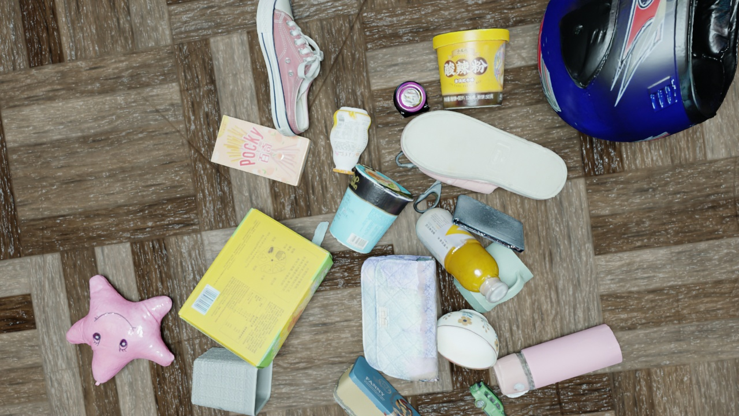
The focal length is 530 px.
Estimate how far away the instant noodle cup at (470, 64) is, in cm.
84.4
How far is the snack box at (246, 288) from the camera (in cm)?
86.2
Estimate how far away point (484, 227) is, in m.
0.848
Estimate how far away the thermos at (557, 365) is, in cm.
87.8
